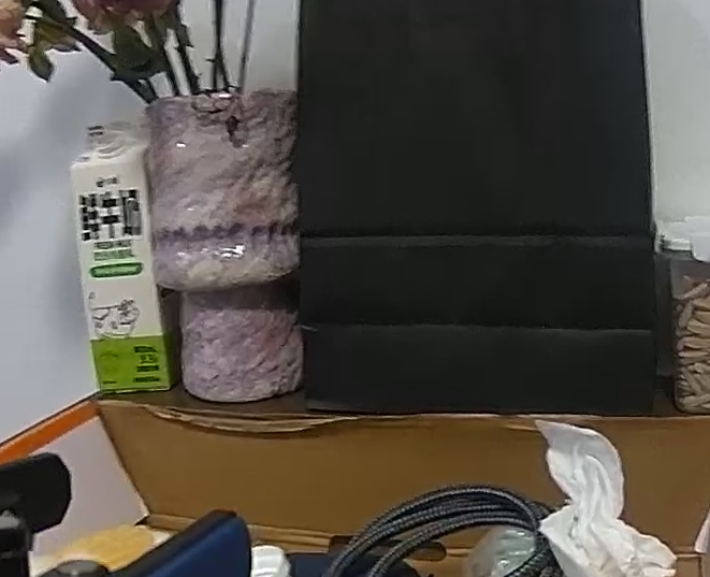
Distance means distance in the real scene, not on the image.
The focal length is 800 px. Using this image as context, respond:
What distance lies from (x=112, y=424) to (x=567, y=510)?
26.2 centimetres

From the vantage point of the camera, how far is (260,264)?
601 millimetres

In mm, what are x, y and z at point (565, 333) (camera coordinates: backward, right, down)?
(-517, 139, 30)

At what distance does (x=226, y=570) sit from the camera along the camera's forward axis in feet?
0.395

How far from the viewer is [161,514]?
1.360ft

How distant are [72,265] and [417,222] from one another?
0.436 meters

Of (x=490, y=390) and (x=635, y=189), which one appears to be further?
(x=490, y=390)

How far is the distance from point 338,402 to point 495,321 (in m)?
0.135

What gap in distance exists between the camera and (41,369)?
2.825 feet

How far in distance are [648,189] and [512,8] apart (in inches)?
5.91

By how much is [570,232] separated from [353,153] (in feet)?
0.532

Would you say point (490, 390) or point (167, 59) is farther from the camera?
point (167, 59)

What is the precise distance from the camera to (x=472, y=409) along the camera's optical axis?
1.802 feet

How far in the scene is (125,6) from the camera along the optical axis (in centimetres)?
52.1

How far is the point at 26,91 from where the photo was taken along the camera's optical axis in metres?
0.803

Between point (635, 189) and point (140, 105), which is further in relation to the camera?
point (140, 105)

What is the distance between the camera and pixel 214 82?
583 millimetres

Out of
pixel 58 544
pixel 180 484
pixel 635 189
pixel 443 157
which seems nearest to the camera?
pixel 58 544

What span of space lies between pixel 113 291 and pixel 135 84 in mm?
176

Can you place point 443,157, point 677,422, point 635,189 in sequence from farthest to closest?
1. point 443,157
2. point 635,189
3. point 677,422

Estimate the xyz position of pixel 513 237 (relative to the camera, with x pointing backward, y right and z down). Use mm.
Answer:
(-523, 105, -34)

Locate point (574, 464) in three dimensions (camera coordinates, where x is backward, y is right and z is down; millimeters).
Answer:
(-266, 75, 62)

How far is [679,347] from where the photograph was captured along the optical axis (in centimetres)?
50.0
